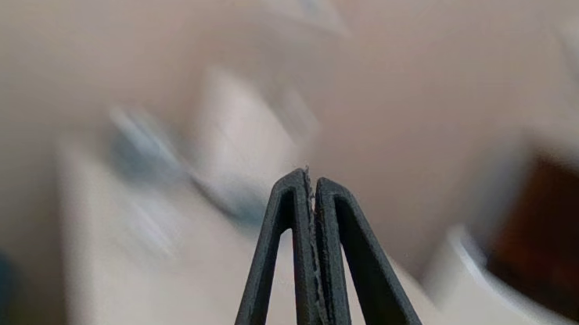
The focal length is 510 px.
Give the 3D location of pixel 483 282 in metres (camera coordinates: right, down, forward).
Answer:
(0.175, 0.109, 0.457)

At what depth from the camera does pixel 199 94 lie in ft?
4.34

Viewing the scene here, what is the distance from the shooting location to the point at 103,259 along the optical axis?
73.7 cm

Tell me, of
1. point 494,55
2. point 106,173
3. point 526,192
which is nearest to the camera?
point 526,192

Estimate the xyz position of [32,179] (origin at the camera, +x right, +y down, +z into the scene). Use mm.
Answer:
(-646, 41, 1238)

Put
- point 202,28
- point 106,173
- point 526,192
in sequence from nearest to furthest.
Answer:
point 526,192
point 106,173
point 202,28

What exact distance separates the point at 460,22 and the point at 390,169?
462 mm

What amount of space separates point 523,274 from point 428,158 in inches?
47.08

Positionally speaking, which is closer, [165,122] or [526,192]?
[526,192]

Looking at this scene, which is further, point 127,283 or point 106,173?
point 106,173

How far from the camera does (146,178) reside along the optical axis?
1.12 metres

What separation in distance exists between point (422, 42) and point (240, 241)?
840 millimetres

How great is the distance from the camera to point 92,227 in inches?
32.47

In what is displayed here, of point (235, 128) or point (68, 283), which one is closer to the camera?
point (235, 128)

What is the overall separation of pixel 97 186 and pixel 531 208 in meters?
0.81

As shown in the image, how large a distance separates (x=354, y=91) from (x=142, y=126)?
22.99 inches

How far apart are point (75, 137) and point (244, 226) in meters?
0.53

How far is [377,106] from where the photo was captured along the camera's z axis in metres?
1.49

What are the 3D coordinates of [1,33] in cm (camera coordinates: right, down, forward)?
(-63.4, -28.6, 110.6)

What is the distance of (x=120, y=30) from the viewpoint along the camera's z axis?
1199mm

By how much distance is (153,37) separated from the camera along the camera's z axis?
1.23 metres

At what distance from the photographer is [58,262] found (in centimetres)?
133.5

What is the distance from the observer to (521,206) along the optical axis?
0.47 m
